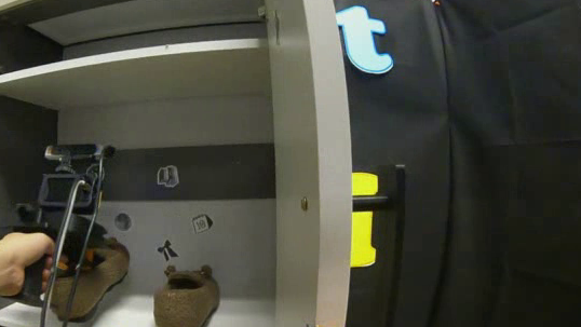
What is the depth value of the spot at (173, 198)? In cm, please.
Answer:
67.7 cm
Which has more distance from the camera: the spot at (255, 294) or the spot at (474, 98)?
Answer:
The spot at (474, 98)
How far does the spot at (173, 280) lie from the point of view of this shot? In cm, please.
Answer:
52.7 cm
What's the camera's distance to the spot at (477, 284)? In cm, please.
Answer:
90.1 cm
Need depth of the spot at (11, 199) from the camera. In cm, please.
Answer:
47.2 cm
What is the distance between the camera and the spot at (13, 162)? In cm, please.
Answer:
48.5 cm
